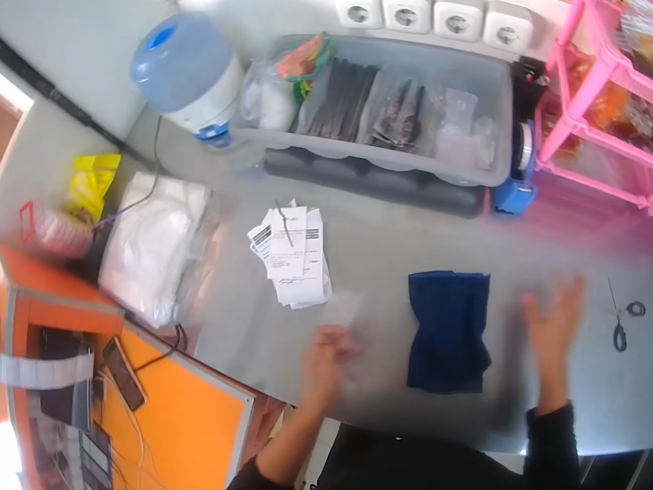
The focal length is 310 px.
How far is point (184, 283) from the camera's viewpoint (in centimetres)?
59.0

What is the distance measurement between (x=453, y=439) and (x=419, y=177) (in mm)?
508

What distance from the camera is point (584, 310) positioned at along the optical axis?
0.339 meters

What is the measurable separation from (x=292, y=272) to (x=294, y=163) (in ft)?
0.896

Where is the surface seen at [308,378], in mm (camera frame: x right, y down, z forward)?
(-25, 172, 373)

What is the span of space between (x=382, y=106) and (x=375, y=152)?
0.110 metres

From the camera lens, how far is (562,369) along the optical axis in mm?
309

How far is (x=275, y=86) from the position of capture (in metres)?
0.545

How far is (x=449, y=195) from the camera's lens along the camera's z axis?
0.566 metres

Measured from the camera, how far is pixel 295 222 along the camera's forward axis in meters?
0.537

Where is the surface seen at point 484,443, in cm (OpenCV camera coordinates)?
(28.3, 37.9, 43.4)

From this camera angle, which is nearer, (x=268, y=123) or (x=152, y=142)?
(x=268, y=123)

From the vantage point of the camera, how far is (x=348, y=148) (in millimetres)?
523

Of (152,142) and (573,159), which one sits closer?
(573,159)

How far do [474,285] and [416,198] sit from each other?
0.233 meters

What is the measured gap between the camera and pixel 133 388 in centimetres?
53.4

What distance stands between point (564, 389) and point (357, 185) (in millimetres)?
554

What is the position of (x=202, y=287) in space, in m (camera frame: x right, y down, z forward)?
(-0.259, 0.089, 0.604)

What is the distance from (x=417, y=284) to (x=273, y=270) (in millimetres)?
240

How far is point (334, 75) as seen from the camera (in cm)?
58.1
